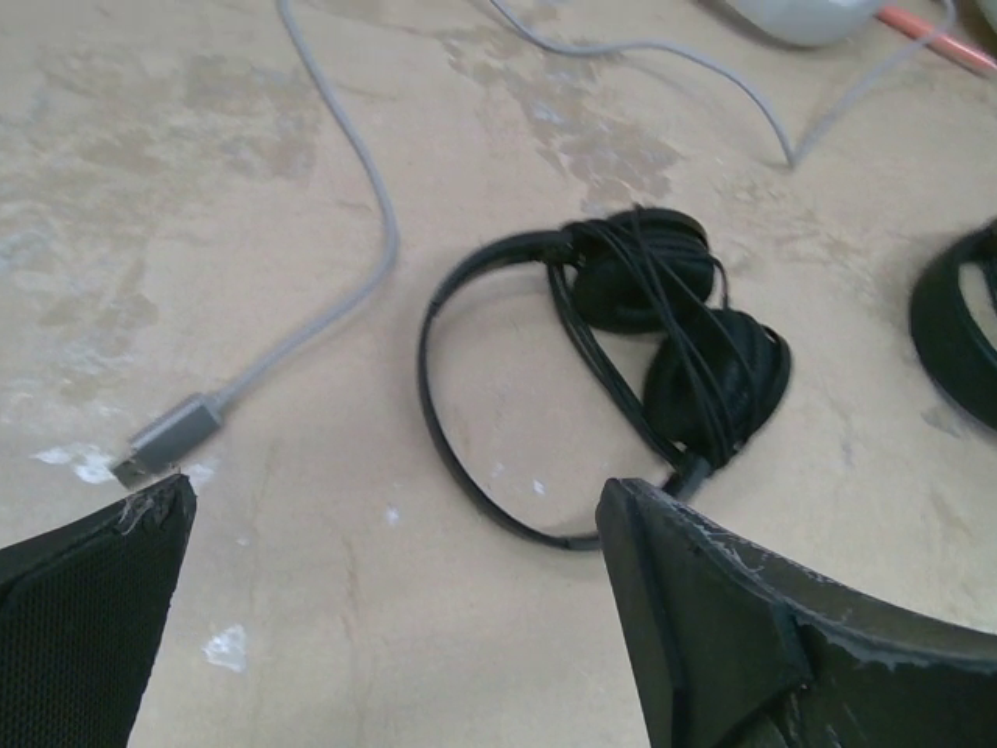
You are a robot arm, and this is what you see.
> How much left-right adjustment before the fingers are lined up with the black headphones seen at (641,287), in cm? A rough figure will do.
10 cm right
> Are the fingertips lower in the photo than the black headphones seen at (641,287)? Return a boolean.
true
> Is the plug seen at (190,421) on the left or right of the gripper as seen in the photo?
left
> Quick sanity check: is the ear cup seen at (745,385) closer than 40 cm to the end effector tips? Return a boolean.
true
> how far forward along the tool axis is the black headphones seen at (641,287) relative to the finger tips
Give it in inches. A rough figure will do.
6 in
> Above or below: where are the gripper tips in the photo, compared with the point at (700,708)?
above
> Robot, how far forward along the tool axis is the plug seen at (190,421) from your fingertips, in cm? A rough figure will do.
10 cm
